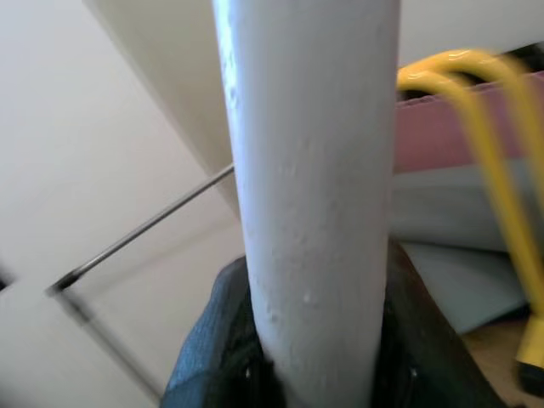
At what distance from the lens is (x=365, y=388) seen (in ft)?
0.209

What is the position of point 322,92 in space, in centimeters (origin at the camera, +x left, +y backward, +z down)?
(-0.7, -5.1, -1.6)

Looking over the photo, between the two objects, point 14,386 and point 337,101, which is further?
point 14,386

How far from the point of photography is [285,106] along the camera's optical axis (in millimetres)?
52

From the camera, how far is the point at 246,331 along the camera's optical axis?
0.063 metres

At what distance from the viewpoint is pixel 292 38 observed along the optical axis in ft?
0.159

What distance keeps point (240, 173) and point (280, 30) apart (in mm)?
23

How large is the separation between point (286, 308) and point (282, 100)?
34 mm

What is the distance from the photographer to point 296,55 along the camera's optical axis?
49mm

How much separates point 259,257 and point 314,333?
0.052 ft

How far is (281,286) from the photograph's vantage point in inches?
2.26

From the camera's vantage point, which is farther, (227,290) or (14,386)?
(14,386)

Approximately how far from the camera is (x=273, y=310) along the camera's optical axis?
0.059m

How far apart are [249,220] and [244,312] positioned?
0.018 meters

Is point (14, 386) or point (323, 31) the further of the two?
point (14, 386)

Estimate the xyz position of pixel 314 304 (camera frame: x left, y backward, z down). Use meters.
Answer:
(-0.007, -0.057, 0.017)

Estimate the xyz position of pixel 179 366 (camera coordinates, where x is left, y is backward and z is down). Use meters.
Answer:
(0.016, -0.058, 0.028)

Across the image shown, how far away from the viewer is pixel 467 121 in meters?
0.698

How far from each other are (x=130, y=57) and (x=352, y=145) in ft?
3.307

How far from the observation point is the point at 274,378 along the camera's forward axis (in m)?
0.063
